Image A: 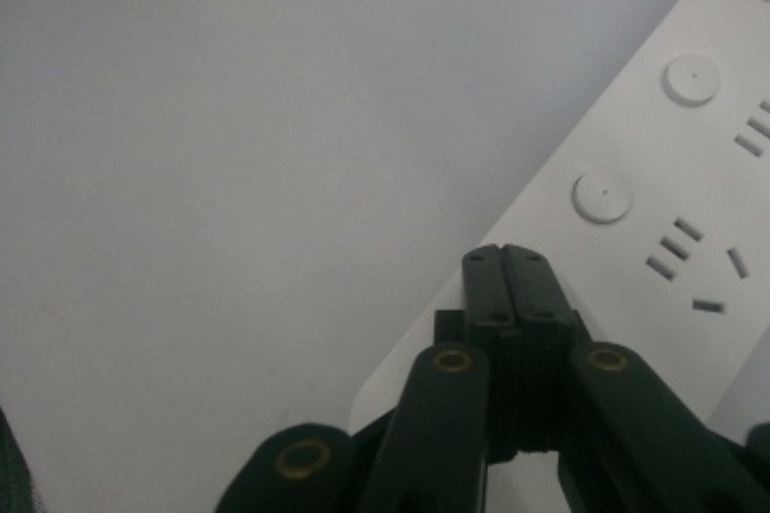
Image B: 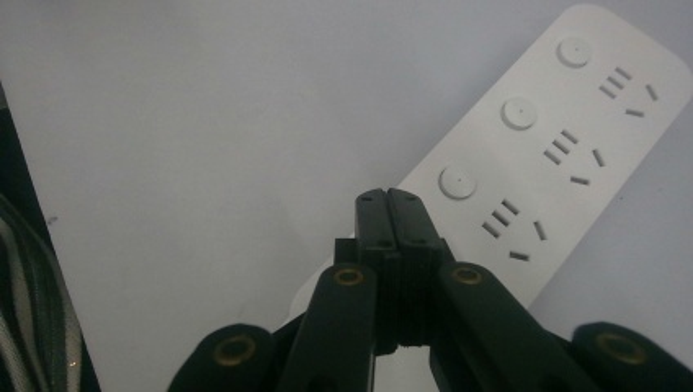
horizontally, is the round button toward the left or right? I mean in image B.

right

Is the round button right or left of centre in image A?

right

